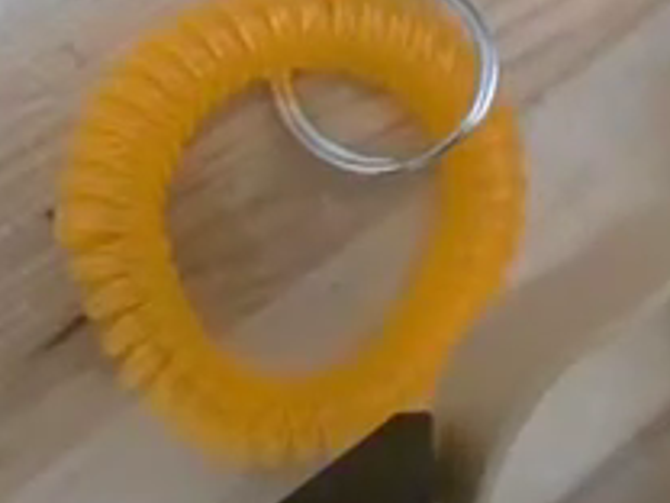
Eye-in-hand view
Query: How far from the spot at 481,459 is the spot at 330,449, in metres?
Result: 0.018 m
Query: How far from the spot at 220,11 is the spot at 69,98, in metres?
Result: 0.018 m
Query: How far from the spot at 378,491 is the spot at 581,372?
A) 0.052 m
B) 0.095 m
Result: A
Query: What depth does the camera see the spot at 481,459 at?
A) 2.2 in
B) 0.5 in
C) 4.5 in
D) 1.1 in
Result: C
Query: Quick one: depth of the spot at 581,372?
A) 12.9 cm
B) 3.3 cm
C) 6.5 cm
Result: A
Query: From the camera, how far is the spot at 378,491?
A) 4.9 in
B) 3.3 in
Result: B
